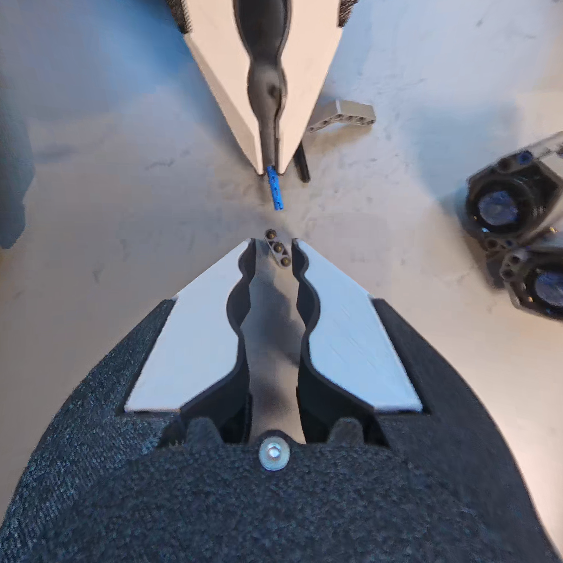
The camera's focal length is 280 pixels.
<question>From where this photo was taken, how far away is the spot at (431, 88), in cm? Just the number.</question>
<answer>16.6</answer>
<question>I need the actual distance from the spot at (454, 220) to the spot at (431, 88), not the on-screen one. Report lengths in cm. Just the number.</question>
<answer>8.2</answer>
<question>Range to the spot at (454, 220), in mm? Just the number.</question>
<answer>159</answer>
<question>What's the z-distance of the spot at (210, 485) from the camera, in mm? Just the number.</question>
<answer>49</answer>
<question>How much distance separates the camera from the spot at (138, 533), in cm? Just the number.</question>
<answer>4.4</answer>
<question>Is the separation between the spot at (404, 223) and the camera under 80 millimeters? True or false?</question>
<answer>False</answer>
